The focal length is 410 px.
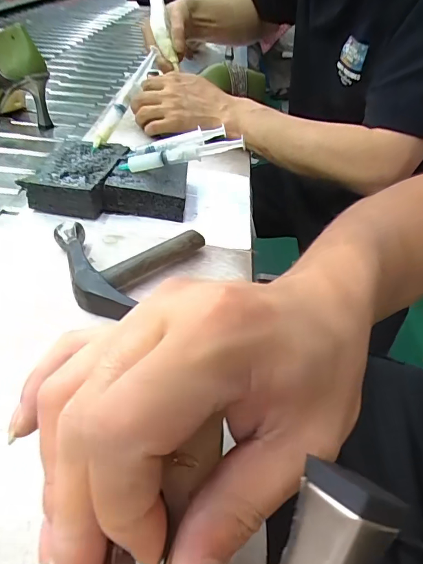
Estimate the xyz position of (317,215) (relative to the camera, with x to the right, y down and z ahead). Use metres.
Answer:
(0.248, -0.157, 0.954)

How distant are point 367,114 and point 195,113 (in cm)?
24.2

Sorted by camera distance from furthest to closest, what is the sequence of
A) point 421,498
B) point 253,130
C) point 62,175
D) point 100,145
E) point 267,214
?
point 267,214 > point 253,130 > point 100,145 > point 62,175 > point 421,498

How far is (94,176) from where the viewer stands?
446 mm

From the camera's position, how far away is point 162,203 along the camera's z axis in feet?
1.436

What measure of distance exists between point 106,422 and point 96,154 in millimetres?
447

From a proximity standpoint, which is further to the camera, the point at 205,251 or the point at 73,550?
the point at 205,251

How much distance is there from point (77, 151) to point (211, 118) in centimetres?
21.2

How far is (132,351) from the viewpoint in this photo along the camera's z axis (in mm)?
127

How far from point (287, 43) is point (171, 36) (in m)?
1.977

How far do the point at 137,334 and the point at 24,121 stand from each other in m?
0.825

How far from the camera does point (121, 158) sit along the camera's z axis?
48.0 cm

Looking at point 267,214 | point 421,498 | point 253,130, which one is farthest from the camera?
point 267,214

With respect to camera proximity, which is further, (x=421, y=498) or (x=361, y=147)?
(x=361, y=147)

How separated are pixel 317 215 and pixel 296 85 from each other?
0.300 m

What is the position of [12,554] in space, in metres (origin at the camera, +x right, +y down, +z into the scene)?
(-0.101, 0.138, 0.206)

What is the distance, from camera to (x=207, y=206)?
60.8 cm

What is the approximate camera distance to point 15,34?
0.677 meters

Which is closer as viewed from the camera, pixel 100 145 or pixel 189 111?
pixel 100 145

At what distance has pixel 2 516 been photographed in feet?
0.715

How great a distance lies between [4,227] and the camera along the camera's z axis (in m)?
0.514

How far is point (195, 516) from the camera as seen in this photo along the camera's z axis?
123 mm

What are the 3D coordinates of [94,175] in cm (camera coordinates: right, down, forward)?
(-12.9, -11.7, 44.7)
